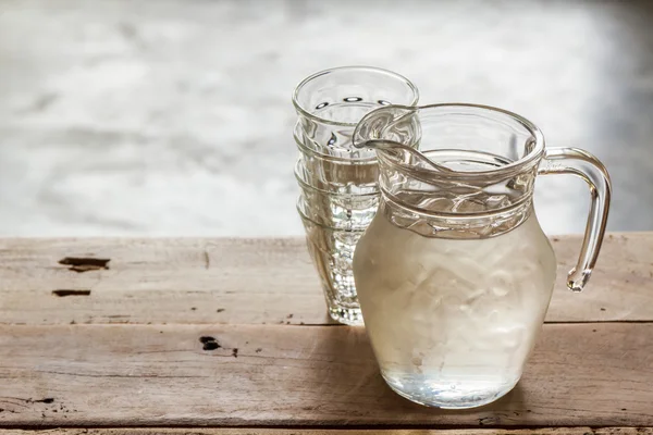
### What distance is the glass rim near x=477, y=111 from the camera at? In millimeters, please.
about 944 millimeters

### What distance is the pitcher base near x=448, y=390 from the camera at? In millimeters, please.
about 936 millimeters

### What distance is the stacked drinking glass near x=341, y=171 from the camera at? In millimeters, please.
about 987 millimeters

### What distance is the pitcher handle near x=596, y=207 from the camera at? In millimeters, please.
about 939 millimeters

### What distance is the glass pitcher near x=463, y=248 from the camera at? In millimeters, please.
about 887 millimeters

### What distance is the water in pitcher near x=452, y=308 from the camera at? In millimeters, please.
about 893 millimeters

